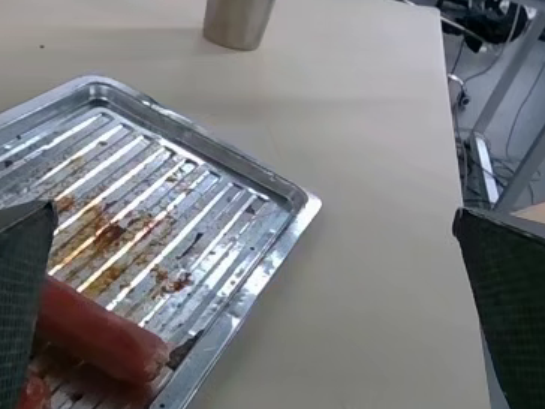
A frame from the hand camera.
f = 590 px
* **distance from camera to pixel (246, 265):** 241 millimetres
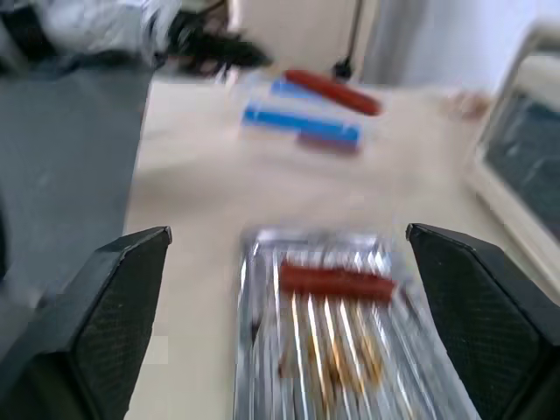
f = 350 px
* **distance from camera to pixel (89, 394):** 58 millimetres
